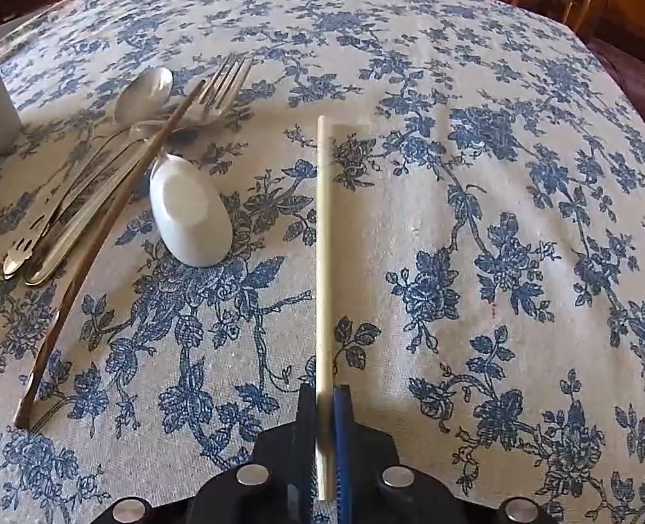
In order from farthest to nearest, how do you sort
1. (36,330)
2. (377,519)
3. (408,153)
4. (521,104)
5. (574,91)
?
(574,91) → (521,104) → (408,153) → (36,330) → (377,519)

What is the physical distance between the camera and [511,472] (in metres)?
0.111

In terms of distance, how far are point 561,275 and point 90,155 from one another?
0.270 meters

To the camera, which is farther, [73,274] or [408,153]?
[408,153]

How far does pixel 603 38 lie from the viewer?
2.853ft

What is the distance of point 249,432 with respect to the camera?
12.0cm

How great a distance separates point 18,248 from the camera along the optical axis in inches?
6.20

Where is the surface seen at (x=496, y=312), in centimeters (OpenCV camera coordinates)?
(7.1, 2.0, 15.0)

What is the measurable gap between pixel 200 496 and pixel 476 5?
62.6 cm

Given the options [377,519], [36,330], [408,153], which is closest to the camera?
[377,519]

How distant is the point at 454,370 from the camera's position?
135 mm

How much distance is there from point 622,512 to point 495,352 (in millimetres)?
89

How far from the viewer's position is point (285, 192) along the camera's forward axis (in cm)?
18.8

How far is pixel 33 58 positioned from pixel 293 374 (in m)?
0.526

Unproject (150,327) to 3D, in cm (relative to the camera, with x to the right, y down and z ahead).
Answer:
(-6.7, 2.4, 14.3)

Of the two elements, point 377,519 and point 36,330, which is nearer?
point 377,519

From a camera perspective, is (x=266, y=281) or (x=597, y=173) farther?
(x=597, y=173)

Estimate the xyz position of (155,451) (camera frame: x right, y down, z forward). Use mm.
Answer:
(-57, 63, 114)

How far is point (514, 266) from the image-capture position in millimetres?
166

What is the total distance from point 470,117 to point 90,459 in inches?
10.90

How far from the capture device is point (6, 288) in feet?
0.498

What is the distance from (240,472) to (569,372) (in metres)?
0.133

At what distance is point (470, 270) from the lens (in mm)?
163
